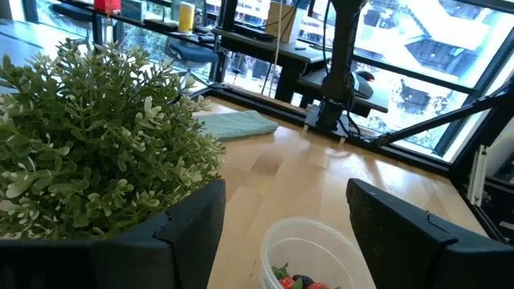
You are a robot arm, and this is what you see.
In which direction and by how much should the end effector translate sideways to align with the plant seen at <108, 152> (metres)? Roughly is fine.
Left: 0.11 m

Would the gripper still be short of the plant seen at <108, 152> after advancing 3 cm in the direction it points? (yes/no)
Yes

